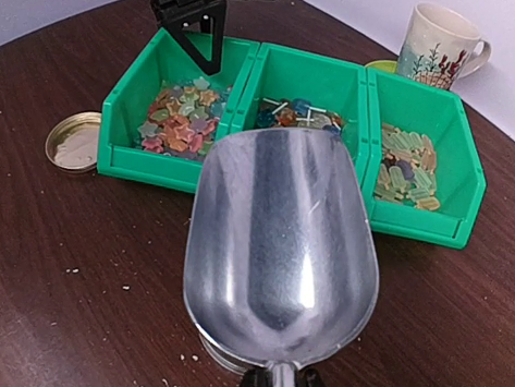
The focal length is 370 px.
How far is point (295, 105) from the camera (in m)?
0.424
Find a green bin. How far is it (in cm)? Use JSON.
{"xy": [405, 104], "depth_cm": 41.9}
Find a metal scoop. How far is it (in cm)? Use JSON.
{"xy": [282, 264], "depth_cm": 12.3}
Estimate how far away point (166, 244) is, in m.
0.316
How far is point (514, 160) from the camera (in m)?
0.467
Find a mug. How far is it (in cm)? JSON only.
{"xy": [437, 55], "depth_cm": 39.4}
